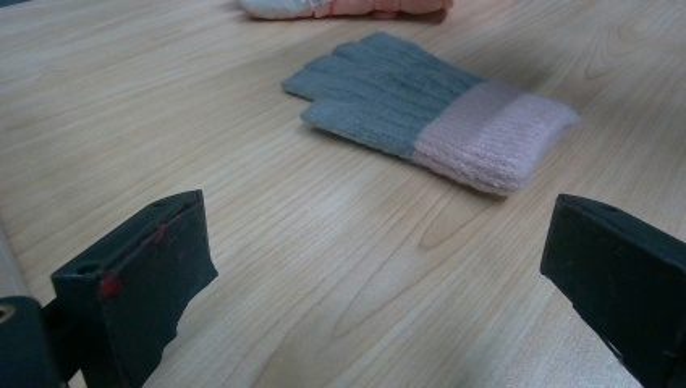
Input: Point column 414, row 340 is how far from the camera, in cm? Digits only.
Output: 12.0
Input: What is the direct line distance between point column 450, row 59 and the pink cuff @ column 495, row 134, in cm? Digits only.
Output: 11.7
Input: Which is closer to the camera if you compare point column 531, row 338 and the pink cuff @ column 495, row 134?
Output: point column 531, row 338
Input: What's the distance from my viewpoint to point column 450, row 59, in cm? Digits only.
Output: 25.8
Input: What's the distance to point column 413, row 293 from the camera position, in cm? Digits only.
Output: 13.2
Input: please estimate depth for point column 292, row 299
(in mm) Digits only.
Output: 131
